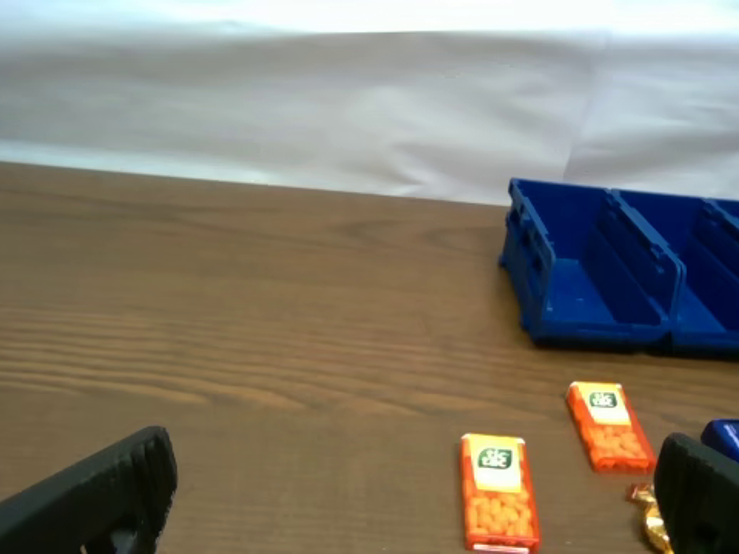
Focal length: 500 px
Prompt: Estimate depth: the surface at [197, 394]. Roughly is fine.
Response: 13 inches

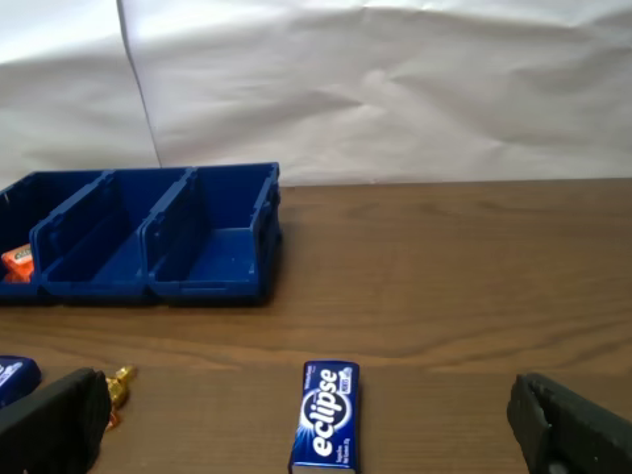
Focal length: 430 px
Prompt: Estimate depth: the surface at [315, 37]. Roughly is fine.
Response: 19 inches

